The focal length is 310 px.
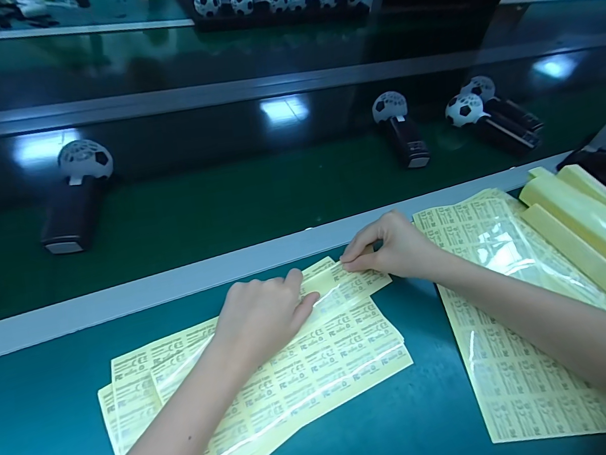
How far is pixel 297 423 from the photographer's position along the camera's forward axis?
10.89 inches

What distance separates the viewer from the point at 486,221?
409 millimetres

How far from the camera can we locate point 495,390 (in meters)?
0.302

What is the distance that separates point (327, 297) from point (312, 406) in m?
0.111

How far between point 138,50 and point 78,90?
0.276m

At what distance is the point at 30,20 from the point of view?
0.810 m

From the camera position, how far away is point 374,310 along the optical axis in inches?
13.78

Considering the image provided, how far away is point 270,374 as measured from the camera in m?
0.301

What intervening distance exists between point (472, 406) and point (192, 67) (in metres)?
1.218

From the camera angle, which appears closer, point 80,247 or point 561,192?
point 80,247

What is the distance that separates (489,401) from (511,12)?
151.2 cm

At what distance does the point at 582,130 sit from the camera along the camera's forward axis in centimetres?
64.0

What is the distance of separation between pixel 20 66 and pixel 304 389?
47.52 inches

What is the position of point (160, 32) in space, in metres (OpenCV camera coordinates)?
(-0.501, -0.684, 1.080)

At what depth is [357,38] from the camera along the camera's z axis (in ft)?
3.538

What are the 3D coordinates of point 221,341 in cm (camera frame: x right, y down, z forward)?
(-7.3, 10.1, 27.3)

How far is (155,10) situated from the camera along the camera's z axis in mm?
1035

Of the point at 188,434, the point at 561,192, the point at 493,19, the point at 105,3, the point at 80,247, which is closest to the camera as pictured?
the point at 188,434

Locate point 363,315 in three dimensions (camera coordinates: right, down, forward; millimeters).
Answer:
(68, 99, 345)

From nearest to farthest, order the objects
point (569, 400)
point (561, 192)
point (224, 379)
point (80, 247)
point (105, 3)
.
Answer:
1. point (224, 379)
2. point (569, 400)
3. point (80, 247)
4. point (561, 192)
5. point (105, 3)

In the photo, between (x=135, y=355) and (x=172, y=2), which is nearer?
(x=135, y=355)

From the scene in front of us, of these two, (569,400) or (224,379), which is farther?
(569,400)

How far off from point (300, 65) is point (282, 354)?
1.082 meters
